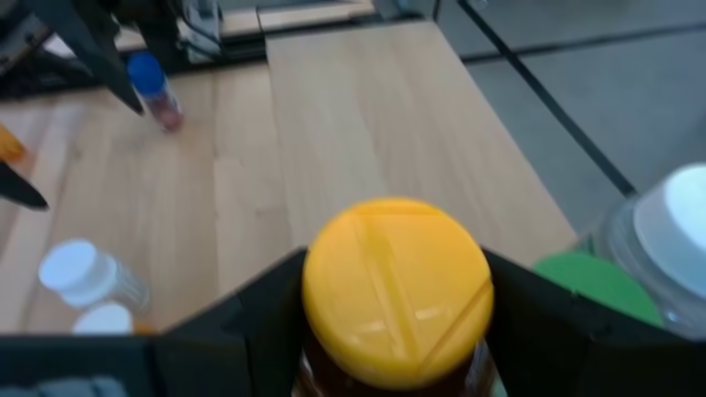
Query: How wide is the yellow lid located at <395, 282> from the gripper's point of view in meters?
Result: 0.045 meters.
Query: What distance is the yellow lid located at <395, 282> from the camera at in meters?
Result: 0.083 meters.
